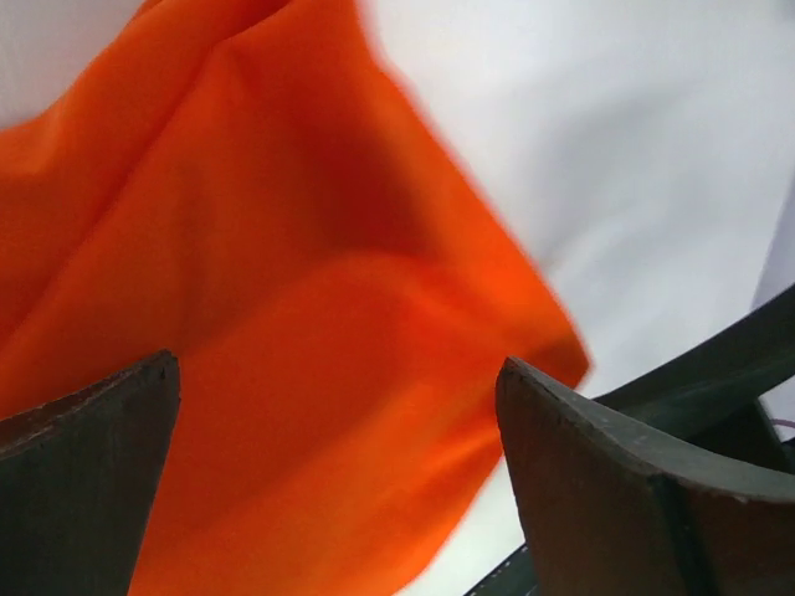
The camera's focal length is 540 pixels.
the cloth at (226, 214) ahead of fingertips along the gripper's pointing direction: 0.04 m.
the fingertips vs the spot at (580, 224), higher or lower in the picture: Lower.
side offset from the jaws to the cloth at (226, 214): Left by 0.03 m.
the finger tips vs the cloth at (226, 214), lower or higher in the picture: Lower.
